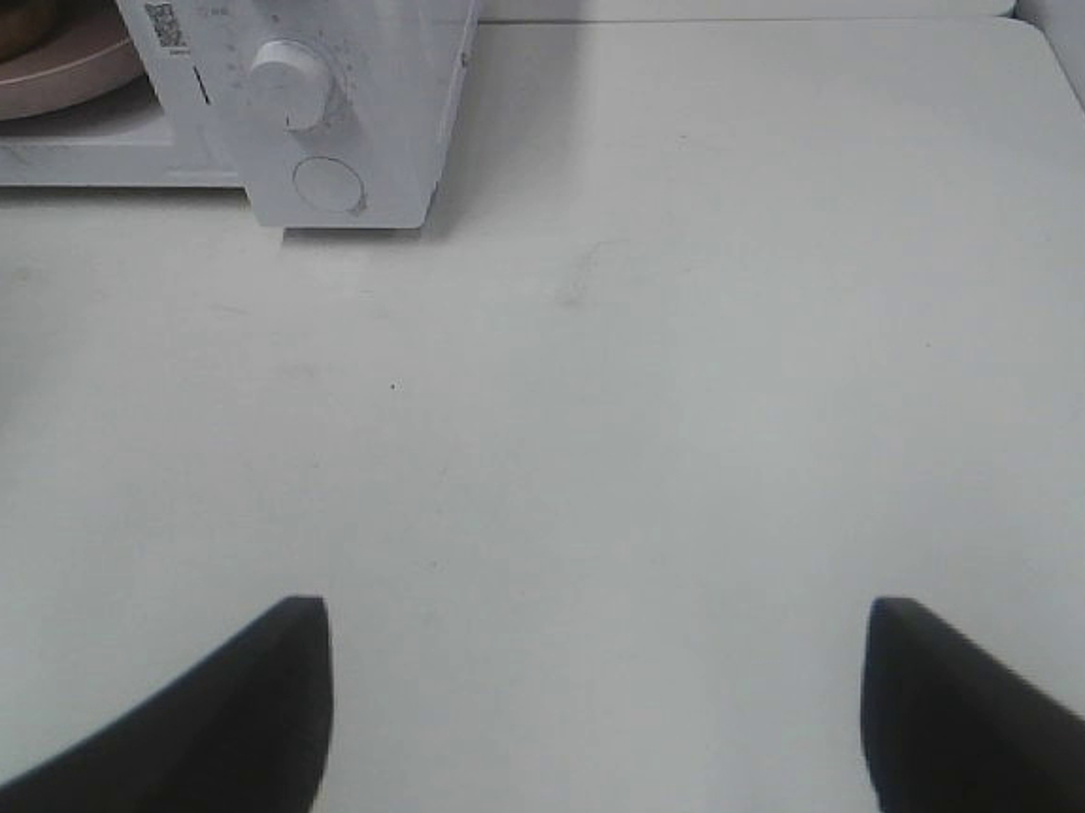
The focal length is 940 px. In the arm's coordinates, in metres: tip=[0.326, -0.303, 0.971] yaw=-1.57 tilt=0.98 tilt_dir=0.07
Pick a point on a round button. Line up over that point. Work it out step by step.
Round button: at (291, 83)
Where the gripper would land: below the image
Offset right in the image ≈ -0.149 m
Offset up in the image ≈ 0.331 m
Image right, in the arm's axes = (cos(yaw), sin(yaw)) = (cos(-1.57), sin(-1.57)) = (0.001, -1.000)
Image up, in the arm's axes = (-sin(yaw), cos(yaw)) = (1.000, 0.001)
Move = offset right × image right + offset up × image up = -0.149 × (0.001, -1.000) + 0.331 × (1.000, 0.001) = (0.331, 0.149) m
Goal = tip + move = (0.326, -0.303) + (0.331, 0.149) = (0.657, -0.154) m
Distance to move = √(0.331² + 0.149²) = 0.363 m
Lined up already (within 0.02 m)? 0.363 ≥ 0.02, so no
